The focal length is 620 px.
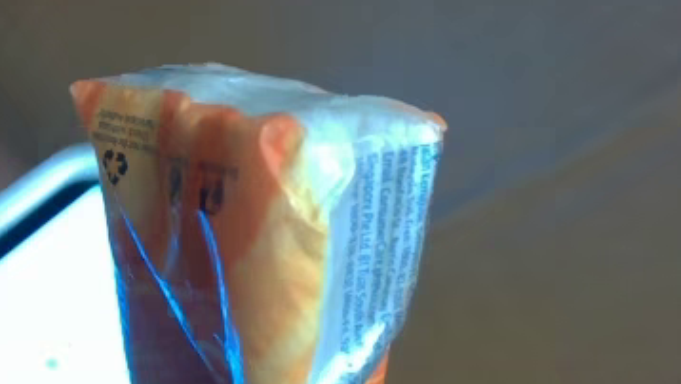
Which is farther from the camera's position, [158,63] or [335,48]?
[158,63]

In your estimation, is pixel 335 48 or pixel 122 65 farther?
pixel 122 65

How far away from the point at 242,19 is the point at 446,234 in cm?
10.4

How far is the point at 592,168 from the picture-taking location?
0.196 metres

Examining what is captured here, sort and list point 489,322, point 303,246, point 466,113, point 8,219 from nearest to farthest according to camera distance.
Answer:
point 303,246 → point 8,219 → point 466,113 → point 489,322

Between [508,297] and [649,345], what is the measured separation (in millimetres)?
48

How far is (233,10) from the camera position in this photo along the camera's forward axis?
0.712 feet

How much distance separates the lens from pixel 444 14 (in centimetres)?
19.3

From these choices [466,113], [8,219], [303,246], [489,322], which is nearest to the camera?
[303,246]

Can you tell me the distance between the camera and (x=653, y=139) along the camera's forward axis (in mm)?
186

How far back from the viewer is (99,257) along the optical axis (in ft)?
0.556

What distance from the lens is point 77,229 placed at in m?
0.169

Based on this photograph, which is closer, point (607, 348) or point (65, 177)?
point (65, 177)

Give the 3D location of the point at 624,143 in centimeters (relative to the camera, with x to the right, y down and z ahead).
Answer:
(8.5, -1.4, 19.0)

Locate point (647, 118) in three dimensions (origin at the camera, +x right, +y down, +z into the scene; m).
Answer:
(0.089, -0.021, 0.185)

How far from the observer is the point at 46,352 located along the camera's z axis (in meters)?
0.154

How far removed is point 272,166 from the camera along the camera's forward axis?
0.066 metres

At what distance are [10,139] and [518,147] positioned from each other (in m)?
0.216

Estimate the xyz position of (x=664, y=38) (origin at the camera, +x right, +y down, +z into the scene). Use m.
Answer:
(0.088, -0.042, 0.175)

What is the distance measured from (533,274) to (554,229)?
1.9cm

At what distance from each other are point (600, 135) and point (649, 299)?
0.059m

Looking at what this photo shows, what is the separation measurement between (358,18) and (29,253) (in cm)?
12.2

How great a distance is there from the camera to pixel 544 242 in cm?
21.1
